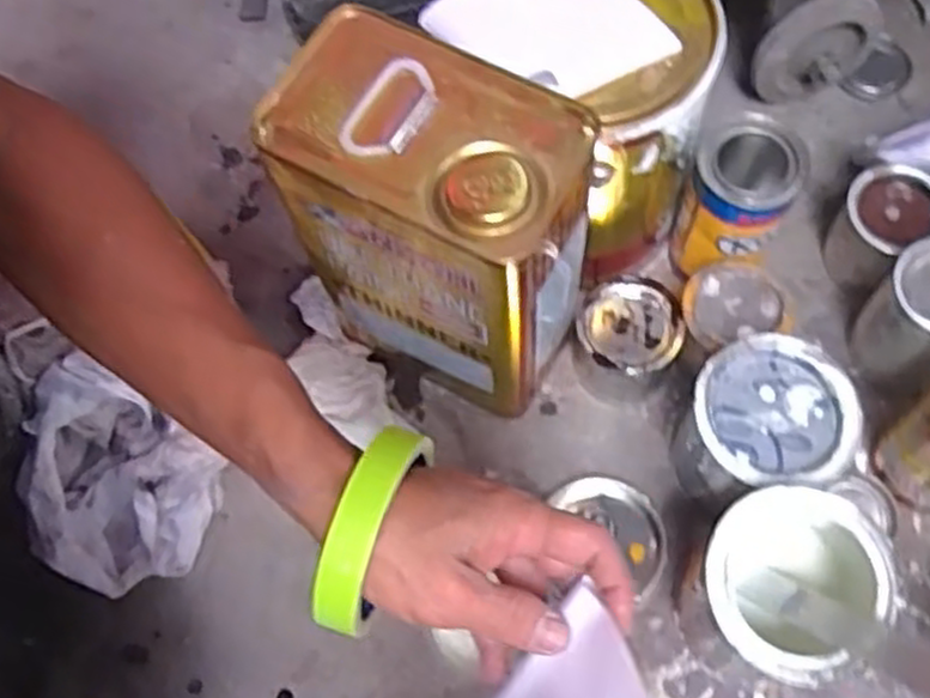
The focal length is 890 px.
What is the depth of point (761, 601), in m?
0.50
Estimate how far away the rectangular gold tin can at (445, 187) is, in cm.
56.8
